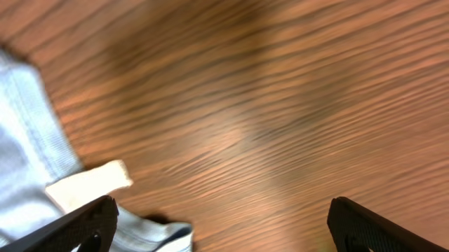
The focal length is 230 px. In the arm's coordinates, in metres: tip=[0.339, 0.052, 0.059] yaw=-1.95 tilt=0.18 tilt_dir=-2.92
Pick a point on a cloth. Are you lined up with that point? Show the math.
Cloth: at (39, 160)
Spot straight below the gripper: (212, 123)
Offset right in the image ≈ -0.121 m
Offset up in the image ≈ -0.026 m
Image right, in the arm's axes = (cos(yaw), sin(yaw)) = (cos(-1.95), sin(-1.95)) = (-0.370, -0.929)
Image up, in the arm's axes = (-sin(yaw), cos(yaw)) = (0.929, -0.370)
Move = offset right × image right + offset up × image up = -0.121 × (-0.370, -0.929) + (-0.026) × (0.929, -0.370) = (0.021, 0.122) m
Target = tip + move = (0.339, 0.052) + (0.021, 0.122) = (0.360, 0.174) m
Length of the move = √(0.021² + 0.122²) = 0.124 m
Lined up (within 0.02 m)? 0.124 ≥ 0.02, so no
